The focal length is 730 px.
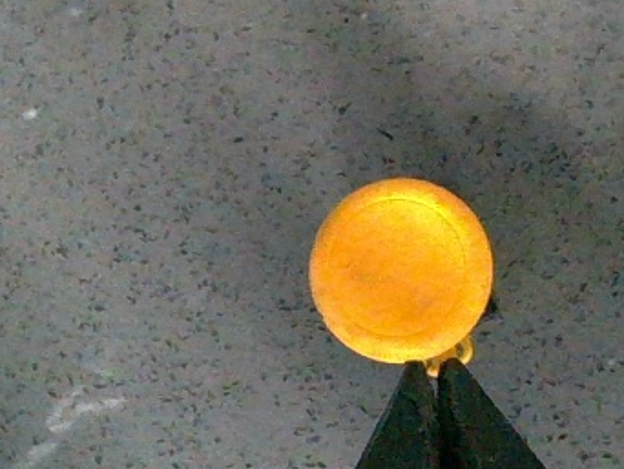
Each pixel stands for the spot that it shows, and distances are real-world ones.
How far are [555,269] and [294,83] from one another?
100mm

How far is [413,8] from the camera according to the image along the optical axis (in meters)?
0.225

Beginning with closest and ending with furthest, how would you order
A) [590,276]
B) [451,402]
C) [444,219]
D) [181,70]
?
[451,402], [444,219], [590,276], [181,70]

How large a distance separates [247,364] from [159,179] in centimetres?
6.6

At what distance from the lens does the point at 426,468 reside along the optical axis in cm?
7.6

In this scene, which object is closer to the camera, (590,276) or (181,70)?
(590,276)

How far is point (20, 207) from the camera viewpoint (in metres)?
0.252

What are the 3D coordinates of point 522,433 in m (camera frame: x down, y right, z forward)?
(0.055, 0.059, 0.199)

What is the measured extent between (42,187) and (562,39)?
17.5cm

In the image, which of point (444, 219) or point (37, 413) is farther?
point (37, 413)

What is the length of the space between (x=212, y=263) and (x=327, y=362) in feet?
0.157

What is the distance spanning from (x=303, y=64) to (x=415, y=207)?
0.107m

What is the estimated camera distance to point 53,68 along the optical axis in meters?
0.256

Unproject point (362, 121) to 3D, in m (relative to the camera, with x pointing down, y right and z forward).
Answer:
(-0.035, 0.016, 0.225)

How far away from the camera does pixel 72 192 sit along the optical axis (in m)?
0.248

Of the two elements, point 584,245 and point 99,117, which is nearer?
point 584,245

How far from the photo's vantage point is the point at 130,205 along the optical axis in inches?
9.51

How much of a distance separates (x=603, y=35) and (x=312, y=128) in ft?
0.303

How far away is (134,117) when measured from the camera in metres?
0.246

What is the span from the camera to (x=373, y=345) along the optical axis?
13.8 cm

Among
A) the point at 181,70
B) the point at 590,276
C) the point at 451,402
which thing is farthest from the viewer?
the point at 181,70

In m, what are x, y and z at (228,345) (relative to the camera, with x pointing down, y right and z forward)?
(0.034, -0.025, 0.226)

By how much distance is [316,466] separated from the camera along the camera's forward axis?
21.4cm
